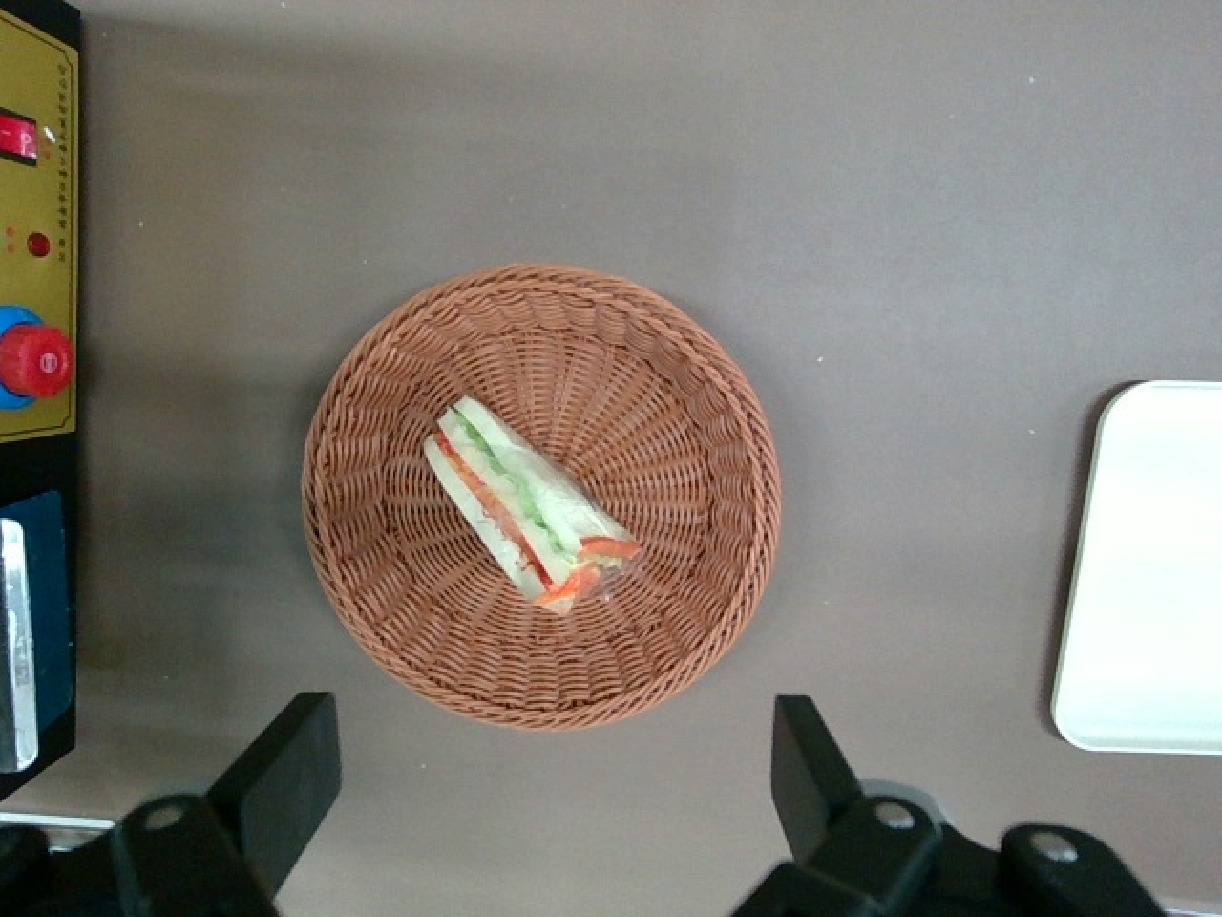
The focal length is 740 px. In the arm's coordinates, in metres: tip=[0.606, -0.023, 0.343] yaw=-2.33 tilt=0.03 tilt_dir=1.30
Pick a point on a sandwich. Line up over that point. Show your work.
Sandwich: at (529, 505)
Spot straight below the gripper: (609, 457)
Offset right in the image ≈ -0.044 m
Offset up in the image ≈ -0.015 m
Image right, in the arm's axes = (cos(yaw), sin(yaw)) = (cos(-2.33), sin(-2.33)) = (-0.688, -0.725)
Image up, in the arm's axes = (-sin(yaw), cos(yaw)) = (0.725, -0.688)
Move = offset right × image right + offset up × image up = -0.044 × (-0.688, -0.725) + (-0.015) × (0.725, -0.688) = (0.019, 0.042) m
Target = tip + move = (0.606, -0.023) + (0.019, 0.042) = (0.625, 0.019) m
Length of the move = √(0.019² + 0.042²) = 0.046 m
Lined up to begin with (within 0.02 m)? 0.046 ≥ 0.02, so no
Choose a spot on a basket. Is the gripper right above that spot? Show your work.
Basket: at (382, 574)
Spot straight below the gripper: (609, 457)
Offset right in the image ≈ -0.152 m
Offset up in the image ≈ -0.075 m
Image right, in the arm's axes = (cos(yaw), sin(yaw)) = (cos(-2.33), sin(-2.33)) = (-0.688, -0.725)
Image up, in the arm's axes = (-sin(yaw), cos(yaw)) = (0.725, -0.688)
Move = offset right × image right + offset up × image up = -0.152 × (-0.688, -0.725) + (-0.075) × (0.725, -0.688) = (0.050, 0.162) m
Target = tip + move = (0.606, -0.023) + (0.050, 0.162) = (0.656, 0.139) m
Length of the move = √(0.050² + 0.162²) = 0.170 m
Lined up (within 0.02 m)? 0.170 ≥ 0.02, so no
